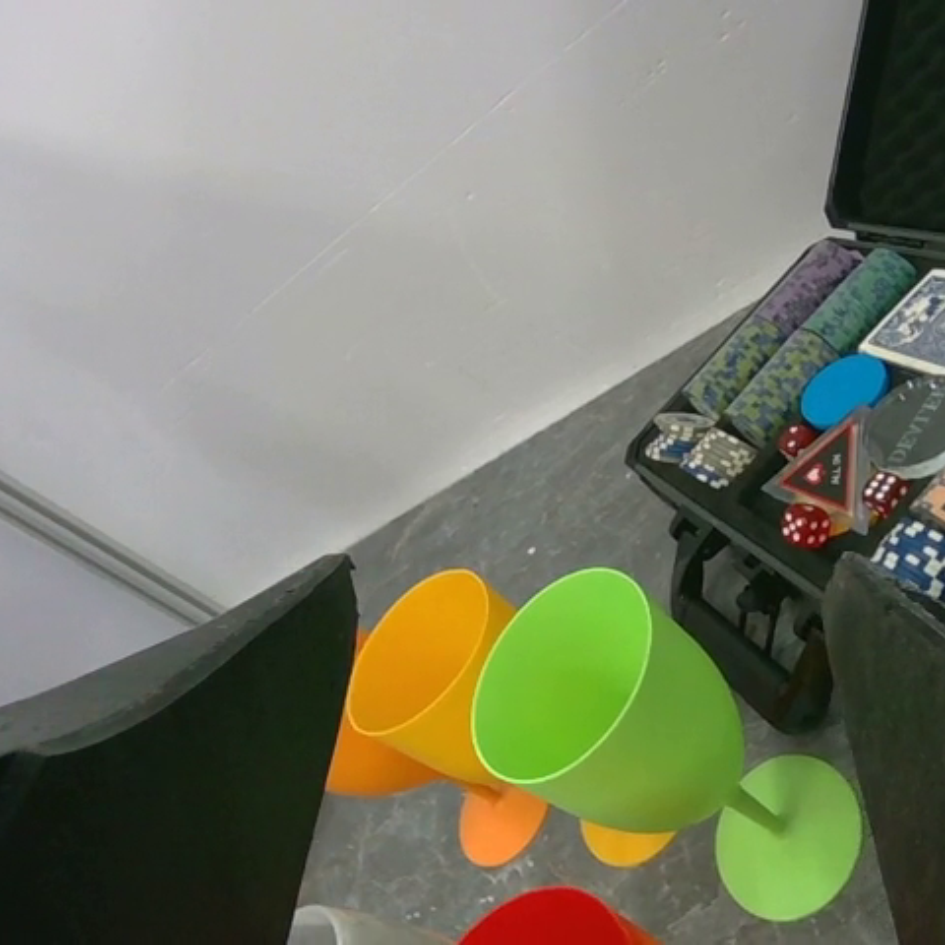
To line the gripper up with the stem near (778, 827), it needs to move 8.4 cm to the right.
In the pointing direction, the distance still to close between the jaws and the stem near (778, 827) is 3.8 cm.
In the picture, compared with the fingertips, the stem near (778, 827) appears lower.
